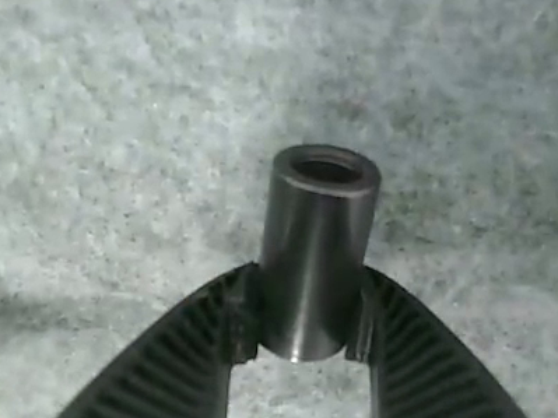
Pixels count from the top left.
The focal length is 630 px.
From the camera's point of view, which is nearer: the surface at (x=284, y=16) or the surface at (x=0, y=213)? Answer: surface at (x=284, y=16)
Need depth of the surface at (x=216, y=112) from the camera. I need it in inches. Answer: 5.0
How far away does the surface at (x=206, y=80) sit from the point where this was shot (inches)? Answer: 4.9
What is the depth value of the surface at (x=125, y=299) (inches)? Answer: 5.6
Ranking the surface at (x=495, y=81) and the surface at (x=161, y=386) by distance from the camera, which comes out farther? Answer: surface at (x=495, y=81)
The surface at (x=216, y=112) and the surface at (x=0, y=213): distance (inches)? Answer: 2.0
